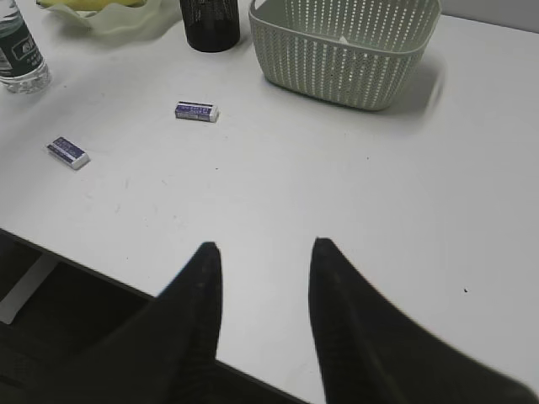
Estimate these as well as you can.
Operator: Up or down in the image to point at the basket located at <345, 50>?
Robot: up
Operator: How far is it, along the gripper's heading, from the fingertips to the basket located at <345, 50>? I need it in centimeters.
Robot: 34.7 cm
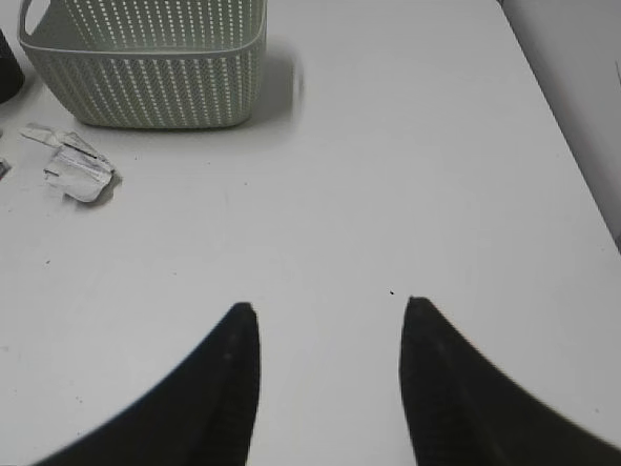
Operator: How far is it, along the gripper's heading, from the fingertips to the waste paper located at <68, 163>? I need it in centimeters.
Robot: 32.9 cm
